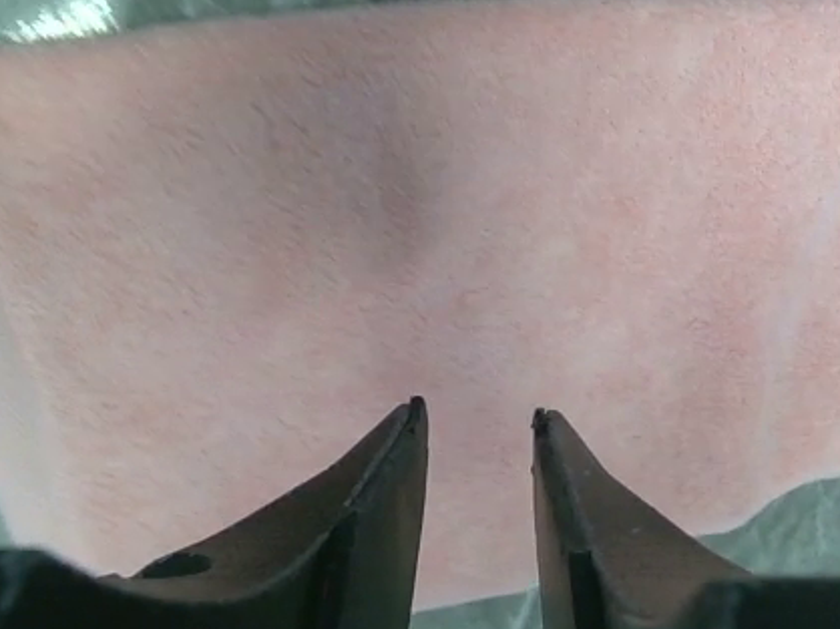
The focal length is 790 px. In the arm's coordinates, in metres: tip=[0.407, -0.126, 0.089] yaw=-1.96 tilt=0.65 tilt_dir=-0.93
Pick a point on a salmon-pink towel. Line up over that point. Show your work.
Salmon-pink towel: pixel (804, 234)
Spot straight below the gripper: (391, 310)
Offset right in the image ≈ 0.129 m
Offset up in the image ≈ 0.015 m
Image right, in the arm's axes = (cos(yaw), sin(yaw)) = (cos(-1.96), sin(-1.96)) = (-0.379, -0.925)
Image up, in the arm's axes = (-sin(yaw), cos(yaw)) = (0.925, -0.379)
Move = offset right × image right + offset up × image up = 0.129 × (-0.379, -0.925) + 0.015 × (0.925, -0.379) = (-0.035, -0.125) m
Target = tip + move = (0.407, -0.126) + (-0.035, -0.125) = (0.372, -0.251) m
Distance to move = √((-0.035)² + (-0.125)²) = 0.130 m
Already lined up (within 0.02 m)? 0.130 ≥ 0.02, so no
